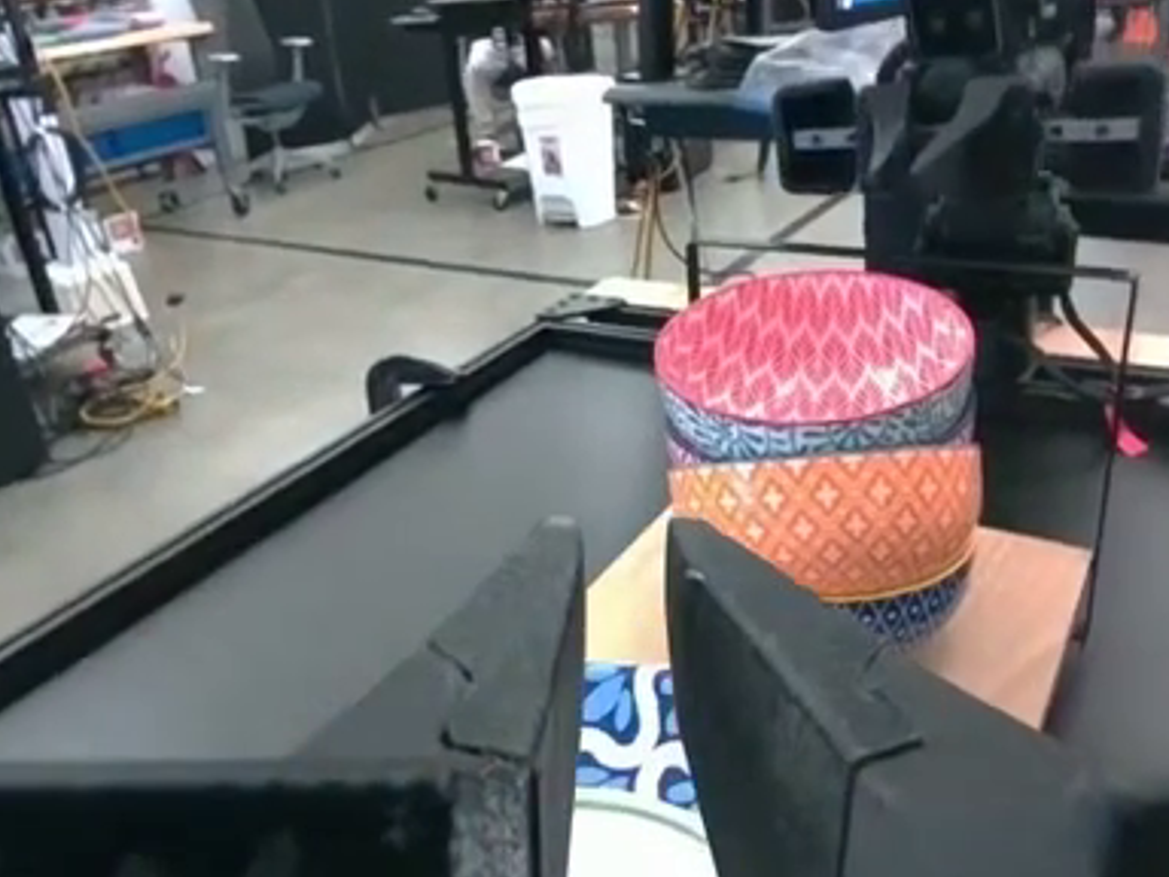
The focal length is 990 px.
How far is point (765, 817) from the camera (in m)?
0.07
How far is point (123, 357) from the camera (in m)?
3.23
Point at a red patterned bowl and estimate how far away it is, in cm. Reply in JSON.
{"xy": [814, 363], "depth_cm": 38.3}
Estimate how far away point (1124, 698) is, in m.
0.42
